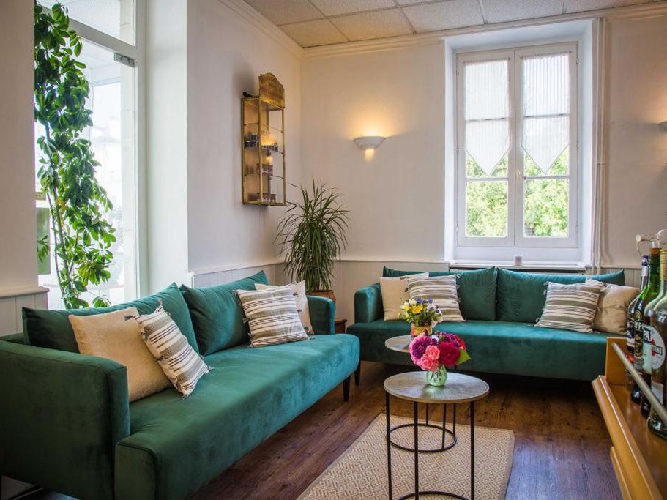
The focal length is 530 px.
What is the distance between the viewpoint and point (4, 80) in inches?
97.9

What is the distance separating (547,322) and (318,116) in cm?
296

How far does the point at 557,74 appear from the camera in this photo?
499 centimetres

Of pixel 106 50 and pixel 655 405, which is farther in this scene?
pixel 106 50

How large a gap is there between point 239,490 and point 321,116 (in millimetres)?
3869

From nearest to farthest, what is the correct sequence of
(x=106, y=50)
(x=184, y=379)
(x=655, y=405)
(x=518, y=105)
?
(x=655, y=405) < (x=184, y=379) < (x=106, y=50) < (x=518, y=105)

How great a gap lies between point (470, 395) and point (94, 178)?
256 centimetres

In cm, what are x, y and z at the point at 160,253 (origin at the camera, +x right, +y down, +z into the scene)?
(-123, 3, 380)

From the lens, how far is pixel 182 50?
3683mm

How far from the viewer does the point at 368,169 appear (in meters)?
5.27

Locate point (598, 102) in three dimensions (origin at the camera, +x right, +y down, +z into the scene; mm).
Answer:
(2255, -1253, 4553)

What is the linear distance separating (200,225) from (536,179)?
3160mm

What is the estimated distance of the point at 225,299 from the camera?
337 centimetres

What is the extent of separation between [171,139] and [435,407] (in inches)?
103

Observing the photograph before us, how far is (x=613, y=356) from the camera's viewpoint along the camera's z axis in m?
1.20

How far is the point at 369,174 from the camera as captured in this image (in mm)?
5272

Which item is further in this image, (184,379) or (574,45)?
(574,45)

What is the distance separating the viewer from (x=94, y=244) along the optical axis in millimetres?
3331

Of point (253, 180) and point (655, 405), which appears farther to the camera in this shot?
point (253, 180)

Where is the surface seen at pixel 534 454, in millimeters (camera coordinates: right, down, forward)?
(1081, 1097, 2870)

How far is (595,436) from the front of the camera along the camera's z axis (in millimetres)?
3121

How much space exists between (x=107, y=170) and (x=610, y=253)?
4.02m

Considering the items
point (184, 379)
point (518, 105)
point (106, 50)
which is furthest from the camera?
point (518, 105)
